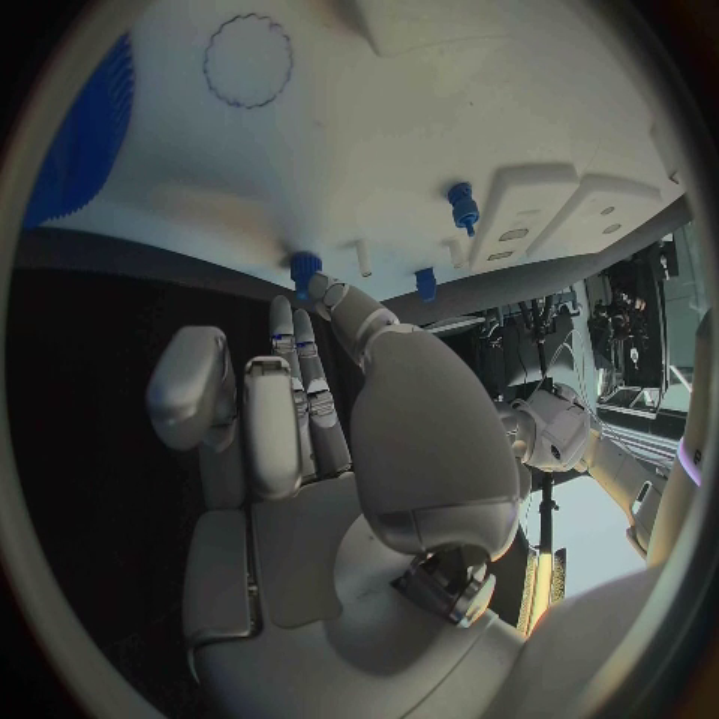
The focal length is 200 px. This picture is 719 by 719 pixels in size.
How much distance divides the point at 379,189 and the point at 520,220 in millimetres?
104

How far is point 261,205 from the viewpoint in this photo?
0.255ft

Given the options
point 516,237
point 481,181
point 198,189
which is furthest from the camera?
point 516,237

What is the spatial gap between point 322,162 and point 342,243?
60mm

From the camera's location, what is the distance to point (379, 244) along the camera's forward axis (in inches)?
5.33

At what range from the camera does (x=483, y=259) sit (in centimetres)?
15.9

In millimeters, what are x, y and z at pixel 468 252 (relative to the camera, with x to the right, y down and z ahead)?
(107, -80, 160)

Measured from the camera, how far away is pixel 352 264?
0.514 ft

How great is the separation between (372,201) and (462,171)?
0.157ft

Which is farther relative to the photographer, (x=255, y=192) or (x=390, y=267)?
(x=390, y=267)

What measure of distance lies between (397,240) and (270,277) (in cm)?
9.7

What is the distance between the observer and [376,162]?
0.228 ft

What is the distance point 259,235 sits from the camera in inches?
3.82

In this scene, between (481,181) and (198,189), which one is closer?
(198,189)

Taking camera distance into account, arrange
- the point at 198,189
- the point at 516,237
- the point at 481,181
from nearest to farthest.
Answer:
the point at 198,189, the point at 481,181, the point at 516,237

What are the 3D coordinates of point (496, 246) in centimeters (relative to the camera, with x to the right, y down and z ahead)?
(12.0, -7.6, 13.4)

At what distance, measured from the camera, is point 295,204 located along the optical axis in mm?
84

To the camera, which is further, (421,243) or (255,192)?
(421,243)

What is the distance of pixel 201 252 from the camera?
0.089 metres

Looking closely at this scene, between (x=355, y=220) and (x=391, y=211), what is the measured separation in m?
0.021

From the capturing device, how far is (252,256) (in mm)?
112

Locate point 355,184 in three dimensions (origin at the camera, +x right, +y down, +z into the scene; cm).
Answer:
(0.1, -6.4, 8.0)
